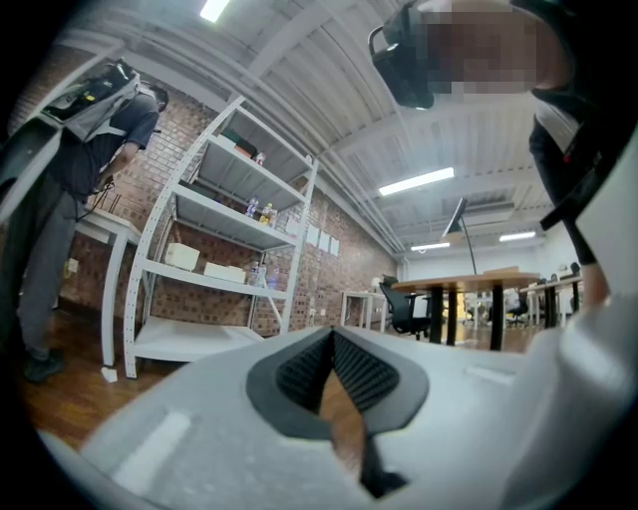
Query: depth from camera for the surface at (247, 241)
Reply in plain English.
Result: Its depth is about 132 cm.
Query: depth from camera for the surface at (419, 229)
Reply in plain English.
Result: Its depth is about 379 cm.
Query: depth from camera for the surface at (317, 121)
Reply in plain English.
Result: Its depth is about 171 cm.
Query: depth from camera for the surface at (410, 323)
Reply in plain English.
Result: Its depth is about 135 cm.
